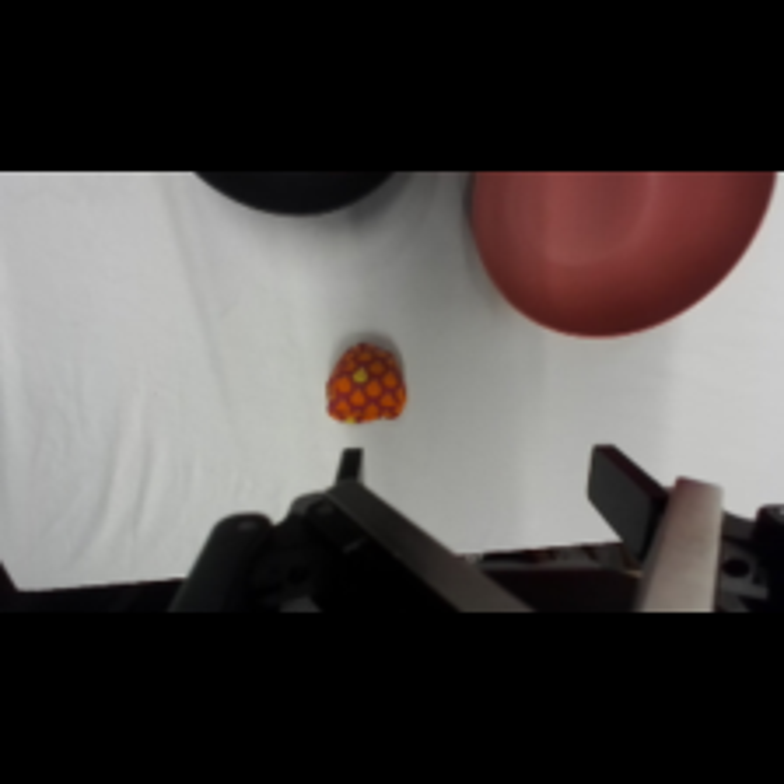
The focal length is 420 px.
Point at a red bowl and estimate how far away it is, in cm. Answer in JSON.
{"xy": [614, 246], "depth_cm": 31.4}
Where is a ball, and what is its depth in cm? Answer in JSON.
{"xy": [365, 383], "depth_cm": 31.3}
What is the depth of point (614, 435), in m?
0.375
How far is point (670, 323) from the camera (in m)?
0.338
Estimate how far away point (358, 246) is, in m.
0.326
